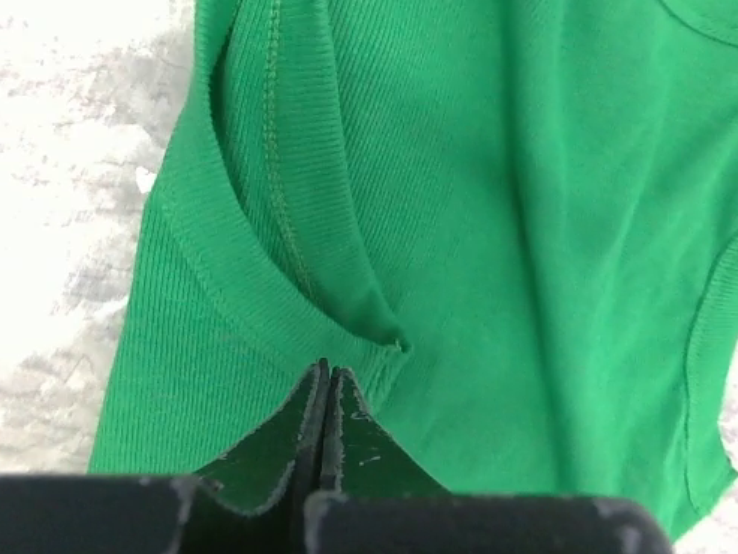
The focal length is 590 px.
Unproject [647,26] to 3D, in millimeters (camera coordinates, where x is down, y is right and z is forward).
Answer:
(-79, 88, 191)

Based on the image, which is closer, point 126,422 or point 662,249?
point 126,422

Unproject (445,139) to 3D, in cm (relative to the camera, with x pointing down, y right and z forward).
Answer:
(-4.2, 2.4, 18.5)

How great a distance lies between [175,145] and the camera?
15.9cm

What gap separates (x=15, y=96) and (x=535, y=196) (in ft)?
0.50

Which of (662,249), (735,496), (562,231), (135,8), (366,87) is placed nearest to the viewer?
(135,8)

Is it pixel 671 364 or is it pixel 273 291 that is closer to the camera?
pixel 273 291

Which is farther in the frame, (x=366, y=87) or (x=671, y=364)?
(x=671, y=364)

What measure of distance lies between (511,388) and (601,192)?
0.08 m

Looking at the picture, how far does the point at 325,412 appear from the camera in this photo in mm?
108

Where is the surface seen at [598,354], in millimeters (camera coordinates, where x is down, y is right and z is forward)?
(29, 86, 220)

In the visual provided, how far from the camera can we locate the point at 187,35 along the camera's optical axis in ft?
0.51

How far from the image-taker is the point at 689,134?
20.8 centimetres

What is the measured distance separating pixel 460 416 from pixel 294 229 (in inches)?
3.79

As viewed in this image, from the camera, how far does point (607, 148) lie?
0.20m

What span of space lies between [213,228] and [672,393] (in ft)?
0.66

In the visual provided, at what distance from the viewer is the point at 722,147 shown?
8.40 inches

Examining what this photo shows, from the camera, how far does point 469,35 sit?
0.18 metres

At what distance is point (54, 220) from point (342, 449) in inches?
4.59

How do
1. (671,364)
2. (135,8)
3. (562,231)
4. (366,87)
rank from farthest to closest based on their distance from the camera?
(671,364), (562,231), (366,87), (135,8)

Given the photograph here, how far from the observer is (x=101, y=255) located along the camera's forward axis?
166 millimetres

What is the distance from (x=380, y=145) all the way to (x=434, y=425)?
103mm

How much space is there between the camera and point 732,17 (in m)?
0.20
